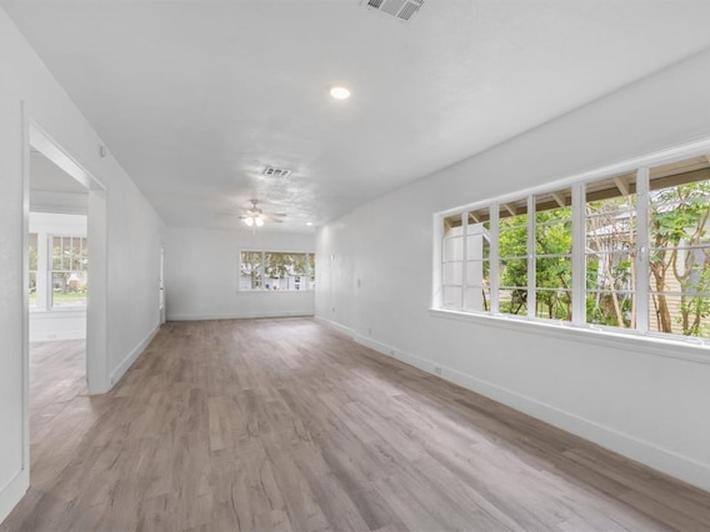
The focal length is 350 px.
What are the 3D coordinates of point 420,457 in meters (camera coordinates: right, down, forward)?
(0.47, 1.37, 2.48)

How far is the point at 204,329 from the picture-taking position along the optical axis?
8.37 metres

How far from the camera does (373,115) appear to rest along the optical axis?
3044 millimetres

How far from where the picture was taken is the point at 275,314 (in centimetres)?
1068

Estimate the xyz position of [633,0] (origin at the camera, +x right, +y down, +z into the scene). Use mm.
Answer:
(1425, -1359, 1758)

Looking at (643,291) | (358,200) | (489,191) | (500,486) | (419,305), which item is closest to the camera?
(500,486)

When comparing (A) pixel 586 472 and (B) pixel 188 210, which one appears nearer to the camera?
(A) pixel 586 472

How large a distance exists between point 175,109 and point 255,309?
322 inches

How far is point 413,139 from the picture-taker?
3.53 meters

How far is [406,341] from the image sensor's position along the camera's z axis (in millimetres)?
5221

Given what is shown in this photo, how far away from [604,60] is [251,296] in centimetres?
983

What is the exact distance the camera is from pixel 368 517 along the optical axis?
73.5 inches

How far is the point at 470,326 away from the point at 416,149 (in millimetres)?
2088

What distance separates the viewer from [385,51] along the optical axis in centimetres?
218

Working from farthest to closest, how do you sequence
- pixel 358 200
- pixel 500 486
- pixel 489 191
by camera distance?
1. pixel 358 200
2. pixel 489 191
3. pixel 500 486

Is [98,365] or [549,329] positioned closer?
[549,329]

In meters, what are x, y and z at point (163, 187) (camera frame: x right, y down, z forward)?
(-3.02, -1.23, 5.55)

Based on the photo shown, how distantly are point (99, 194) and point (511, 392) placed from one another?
4.80 m

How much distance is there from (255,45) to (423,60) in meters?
1.05

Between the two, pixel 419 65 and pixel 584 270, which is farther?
pixel 584 270

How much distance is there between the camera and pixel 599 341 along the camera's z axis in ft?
8.79

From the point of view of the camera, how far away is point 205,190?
224 inches

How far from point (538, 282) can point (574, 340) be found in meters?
0.69
